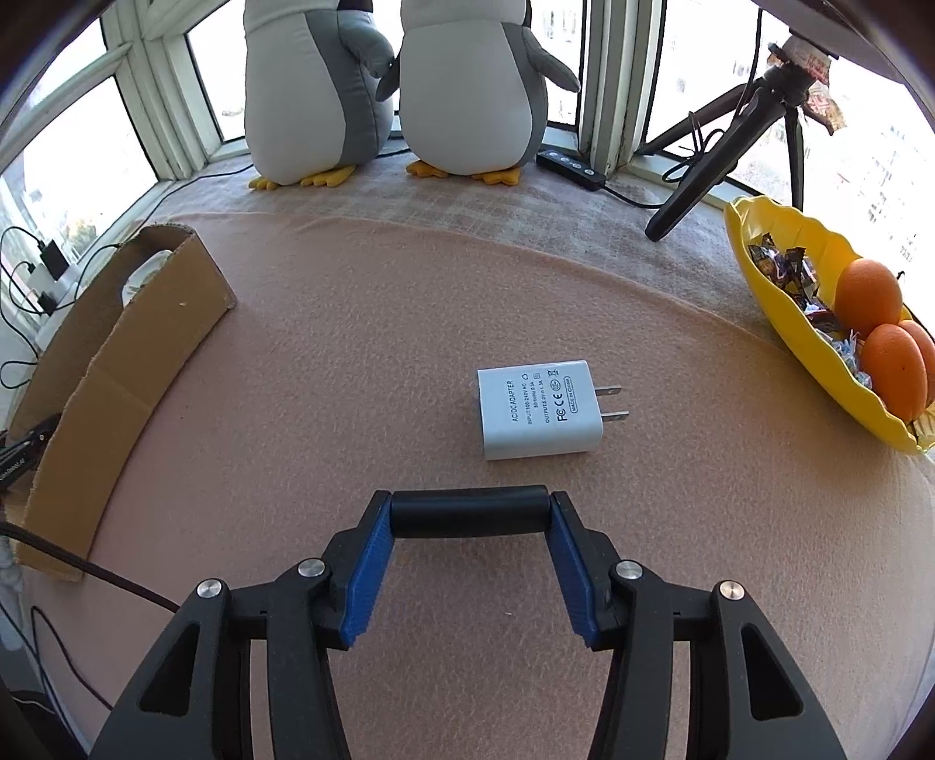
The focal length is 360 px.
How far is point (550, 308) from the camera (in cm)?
18.9
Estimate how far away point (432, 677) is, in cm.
10.9
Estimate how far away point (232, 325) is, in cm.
20.1
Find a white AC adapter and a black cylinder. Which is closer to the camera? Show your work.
White AC adapter: pixel (537, 410), depth ≈ 13.6 cm
Black cylinder: pixel (468, 513), depth ≈ 11.1 cm
Comparison: 11.1 < 13.6
Closer: black cylinder
